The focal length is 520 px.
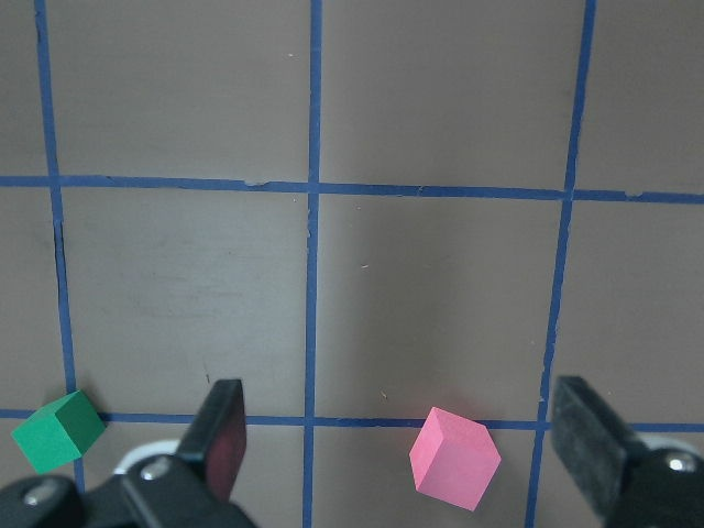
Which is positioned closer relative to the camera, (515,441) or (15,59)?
(15,59)

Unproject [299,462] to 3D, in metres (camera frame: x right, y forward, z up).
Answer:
(-0.063, 0.537, -0.209)

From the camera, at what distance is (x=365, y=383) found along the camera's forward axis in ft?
1.705

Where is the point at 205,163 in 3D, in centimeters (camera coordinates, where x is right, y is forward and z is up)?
(-14.2, 47.1, 9.1)

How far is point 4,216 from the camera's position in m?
0.478

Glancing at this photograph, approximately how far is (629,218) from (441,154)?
0.627 ft

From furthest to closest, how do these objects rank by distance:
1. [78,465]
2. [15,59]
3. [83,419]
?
[78,465] > [83,419] > [15,59]

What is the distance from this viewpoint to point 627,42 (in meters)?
0.456

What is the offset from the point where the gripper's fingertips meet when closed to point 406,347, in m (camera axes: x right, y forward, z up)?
(0.034, 0.353, -0.046)

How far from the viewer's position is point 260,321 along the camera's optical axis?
1.654ft

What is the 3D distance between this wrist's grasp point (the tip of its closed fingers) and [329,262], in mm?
338

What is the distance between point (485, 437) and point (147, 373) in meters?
0.341

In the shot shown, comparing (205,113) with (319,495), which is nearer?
(205,113)

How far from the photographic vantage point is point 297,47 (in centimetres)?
45.2

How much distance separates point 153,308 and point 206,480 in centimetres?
42.5

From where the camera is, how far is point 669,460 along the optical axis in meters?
0.098

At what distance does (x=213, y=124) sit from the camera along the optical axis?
0.464 meters

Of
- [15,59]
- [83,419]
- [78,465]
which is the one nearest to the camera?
[15,59]

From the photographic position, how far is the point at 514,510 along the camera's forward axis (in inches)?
21.79

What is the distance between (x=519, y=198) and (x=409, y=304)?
14.4cm

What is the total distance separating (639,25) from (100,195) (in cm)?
51.0

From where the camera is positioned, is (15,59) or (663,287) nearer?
(15,59)

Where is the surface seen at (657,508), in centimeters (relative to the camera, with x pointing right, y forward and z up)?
(4.6, 8.0, -3.9)

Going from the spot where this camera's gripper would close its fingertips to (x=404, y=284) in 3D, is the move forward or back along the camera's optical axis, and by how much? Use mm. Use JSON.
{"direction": "forward", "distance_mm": 340}

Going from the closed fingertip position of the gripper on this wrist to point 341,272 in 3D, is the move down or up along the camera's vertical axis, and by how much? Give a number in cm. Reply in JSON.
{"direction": "up", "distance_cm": 2.9}

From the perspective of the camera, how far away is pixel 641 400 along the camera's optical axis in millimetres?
529

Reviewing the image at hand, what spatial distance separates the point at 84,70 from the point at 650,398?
0.630m
